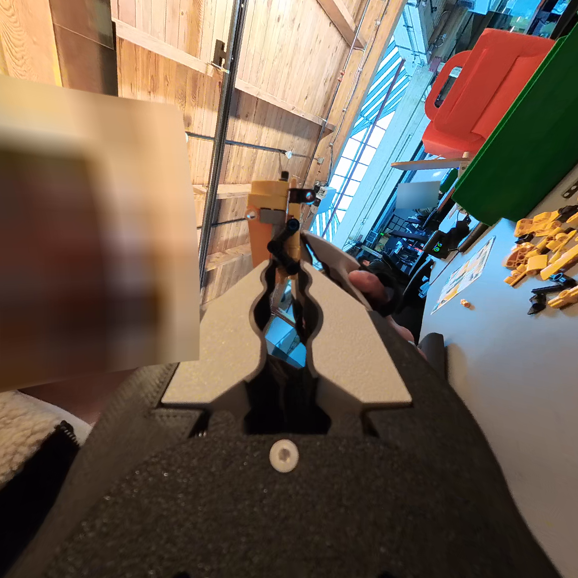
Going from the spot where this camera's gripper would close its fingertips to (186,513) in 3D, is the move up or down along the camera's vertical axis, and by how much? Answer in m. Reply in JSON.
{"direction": "down", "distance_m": 0.054}

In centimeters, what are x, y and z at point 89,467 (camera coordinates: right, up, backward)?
(-4.2, -3.8, -5.2)

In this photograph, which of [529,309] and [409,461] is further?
[529,309]

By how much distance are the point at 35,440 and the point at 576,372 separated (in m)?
0.38

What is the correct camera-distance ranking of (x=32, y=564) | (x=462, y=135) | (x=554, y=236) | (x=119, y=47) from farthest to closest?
(x=119, y=47), (x=462, y=135), (x=554, y=236), (x=32, y=564)

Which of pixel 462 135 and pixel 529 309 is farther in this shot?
pixel 462 135

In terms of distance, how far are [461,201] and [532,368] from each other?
29.9 cm

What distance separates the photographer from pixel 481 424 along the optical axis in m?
0.18

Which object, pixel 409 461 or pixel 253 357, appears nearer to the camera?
pixel 409 461

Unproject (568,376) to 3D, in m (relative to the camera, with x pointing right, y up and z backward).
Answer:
(0.168, -0.053, -0.146)

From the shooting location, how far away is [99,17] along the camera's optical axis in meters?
1.17

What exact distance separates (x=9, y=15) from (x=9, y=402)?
79.12 inches

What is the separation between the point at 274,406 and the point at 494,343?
0.26m

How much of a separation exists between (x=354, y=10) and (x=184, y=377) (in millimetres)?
5885

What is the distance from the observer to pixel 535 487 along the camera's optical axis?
0.12 m

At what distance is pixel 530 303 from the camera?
0.22m

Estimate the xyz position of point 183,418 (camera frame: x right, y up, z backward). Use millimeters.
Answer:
(-26, -32, -60)

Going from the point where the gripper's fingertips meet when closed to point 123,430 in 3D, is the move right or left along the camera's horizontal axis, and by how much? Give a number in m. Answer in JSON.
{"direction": "left", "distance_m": 0.038}

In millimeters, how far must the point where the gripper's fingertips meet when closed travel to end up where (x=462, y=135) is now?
949

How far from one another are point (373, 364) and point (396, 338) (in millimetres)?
15

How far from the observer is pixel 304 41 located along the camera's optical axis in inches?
132.40

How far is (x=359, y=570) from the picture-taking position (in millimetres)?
37

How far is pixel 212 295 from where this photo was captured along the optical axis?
4777mm

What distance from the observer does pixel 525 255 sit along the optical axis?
272 mm

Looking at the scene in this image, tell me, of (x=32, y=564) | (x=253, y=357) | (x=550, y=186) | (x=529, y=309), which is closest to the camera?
(x=32, y=564)

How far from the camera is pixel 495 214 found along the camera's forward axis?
371mm

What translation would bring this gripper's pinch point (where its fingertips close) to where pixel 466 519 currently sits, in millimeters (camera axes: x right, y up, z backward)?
(31, -55, 111)
